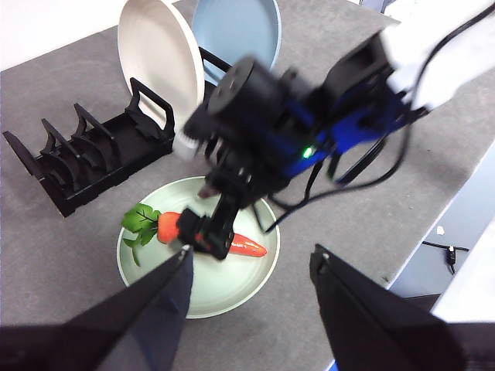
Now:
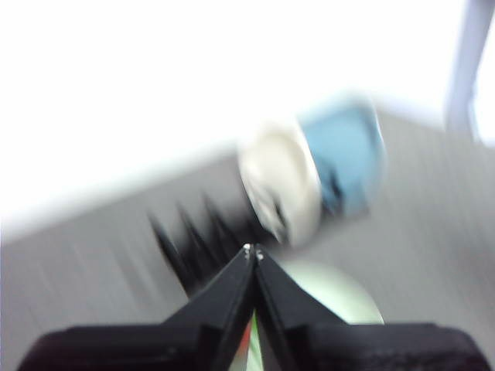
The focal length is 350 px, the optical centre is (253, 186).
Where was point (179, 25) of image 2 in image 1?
out of view
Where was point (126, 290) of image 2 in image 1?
out of view
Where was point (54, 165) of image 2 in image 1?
out of view
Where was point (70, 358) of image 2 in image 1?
on the gripper
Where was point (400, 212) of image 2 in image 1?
hidden
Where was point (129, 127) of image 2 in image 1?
out of view
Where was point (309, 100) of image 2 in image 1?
out of view
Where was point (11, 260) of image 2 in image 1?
out of view
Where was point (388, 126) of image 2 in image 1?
[297, 15]
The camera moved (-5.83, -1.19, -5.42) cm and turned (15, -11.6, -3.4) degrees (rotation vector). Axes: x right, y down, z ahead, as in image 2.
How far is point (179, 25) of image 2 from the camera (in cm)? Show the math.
In image 1: out of view, so can't triangulate
Depth ≈ 76.1 cm
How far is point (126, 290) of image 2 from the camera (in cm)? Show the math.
In image 1: out of view, so can't triangulate
Depth ≈ 57.2 cm
